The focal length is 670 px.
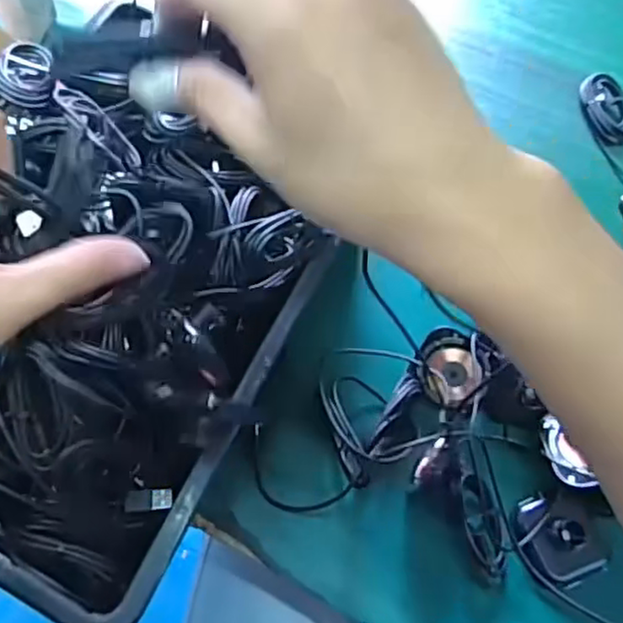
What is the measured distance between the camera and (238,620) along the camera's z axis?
580 mm

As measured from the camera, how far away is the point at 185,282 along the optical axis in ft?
1.38

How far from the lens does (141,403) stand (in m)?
0.39

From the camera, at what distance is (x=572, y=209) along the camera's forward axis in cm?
20.3

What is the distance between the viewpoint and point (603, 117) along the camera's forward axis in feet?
2.16

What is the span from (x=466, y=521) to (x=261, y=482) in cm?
14.6

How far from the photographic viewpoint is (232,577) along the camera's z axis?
60.7 centimetres

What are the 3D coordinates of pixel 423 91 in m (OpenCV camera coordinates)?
(0.031, -0.062, 0.184)

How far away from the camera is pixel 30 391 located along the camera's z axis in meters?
0.39

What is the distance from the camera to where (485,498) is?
0.48 meters

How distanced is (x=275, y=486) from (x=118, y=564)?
5.45 inches

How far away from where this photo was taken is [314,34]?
171mm

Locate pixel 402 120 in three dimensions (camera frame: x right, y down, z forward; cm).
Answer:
(2.5, -5.4, 18.3)

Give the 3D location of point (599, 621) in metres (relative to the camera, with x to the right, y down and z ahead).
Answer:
(0.187, 0.200, 0.459)
